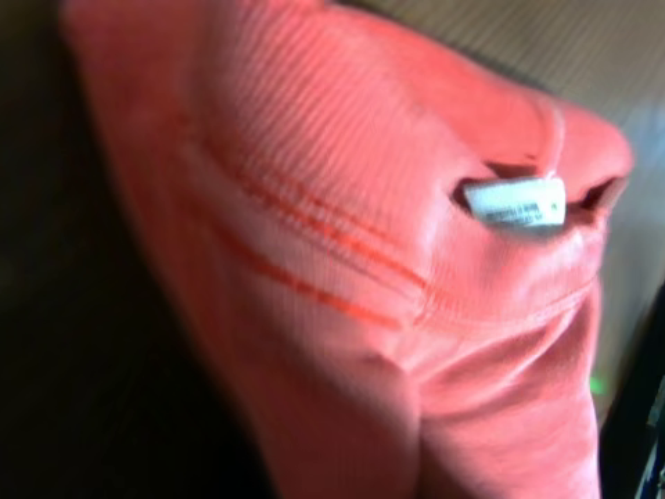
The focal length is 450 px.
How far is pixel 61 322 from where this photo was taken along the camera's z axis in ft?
0.219

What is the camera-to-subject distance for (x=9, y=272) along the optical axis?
0.061 m

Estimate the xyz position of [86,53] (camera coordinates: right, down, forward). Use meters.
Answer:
(-0.035, -0.028, 0.063)

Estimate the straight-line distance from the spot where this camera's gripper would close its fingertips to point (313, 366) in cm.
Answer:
1.7

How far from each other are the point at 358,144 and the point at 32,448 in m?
0.076

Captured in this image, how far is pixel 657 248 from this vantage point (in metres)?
0.360

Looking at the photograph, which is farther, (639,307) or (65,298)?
(639,307)

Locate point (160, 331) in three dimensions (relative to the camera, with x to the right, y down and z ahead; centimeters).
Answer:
(-3.0, 1.4, 7.8)

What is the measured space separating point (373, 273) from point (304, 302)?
0.017m

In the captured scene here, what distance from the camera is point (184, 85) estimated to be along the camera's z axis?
7.0 cm

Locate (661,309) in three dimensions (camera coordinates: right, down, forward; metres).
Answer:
(0.282, 0.052, 0.385)

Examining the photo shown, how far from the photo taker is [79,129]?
6.4 centimetres

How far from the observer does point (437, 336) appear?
0.108 m

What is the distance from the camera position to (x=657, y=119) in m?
0.295

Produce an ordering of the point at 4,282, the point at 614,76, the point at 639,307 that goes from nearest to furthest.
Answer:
the point at 4,282, the point at 614,76, the point at 639,307

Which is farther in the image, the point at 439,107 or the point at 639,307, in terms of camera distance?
the point at 639,307

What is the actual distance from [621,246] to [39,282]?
31.0 centimetres

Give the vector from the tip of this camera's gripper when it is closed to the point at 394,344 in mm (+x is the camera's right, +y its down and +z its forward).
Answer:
(15, -14, 1)

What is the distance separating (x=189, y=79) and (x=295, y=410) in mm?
60

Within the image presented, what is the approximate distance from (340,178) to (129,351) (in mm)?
49

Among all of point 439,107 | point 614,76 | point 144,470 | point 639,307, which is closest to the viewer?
point 144,470

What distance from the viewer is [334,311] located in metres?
0.087

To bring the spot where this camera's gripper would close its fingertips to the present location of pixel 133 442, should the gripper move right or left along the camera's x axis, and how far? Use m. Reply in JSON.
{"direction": "left", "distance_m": 0.033}

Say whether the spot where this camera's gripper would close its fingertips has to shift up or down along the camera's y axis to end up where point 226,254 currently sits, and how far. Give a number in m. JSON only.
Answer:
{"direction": "up", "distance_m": 0.033}

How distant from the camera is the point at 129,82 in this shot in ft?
0.219

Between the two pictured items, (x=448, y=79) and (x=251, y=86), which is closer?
(x=251, y=86)

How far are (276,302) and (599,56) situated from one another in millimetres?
203
